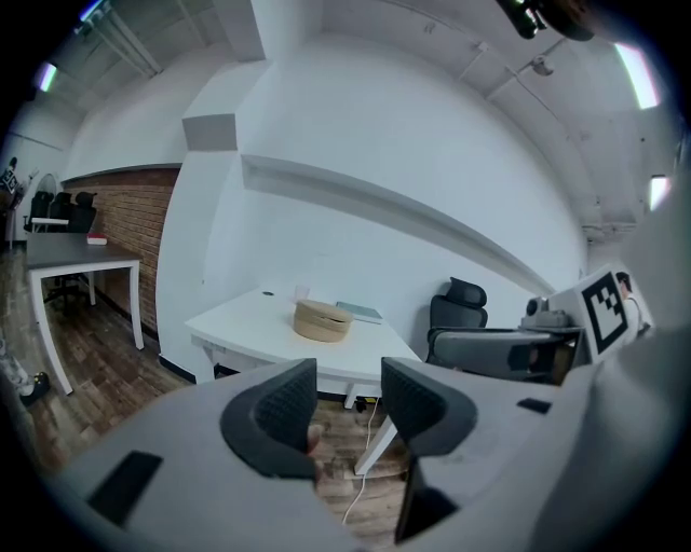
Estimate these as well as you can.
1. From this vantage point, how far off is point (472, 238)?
roughly 101.6 centimetres
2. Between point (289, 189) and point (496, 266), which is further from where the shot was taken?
point (496, 266)
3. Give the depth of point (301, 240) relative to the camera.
roughly 92.0 centimetres
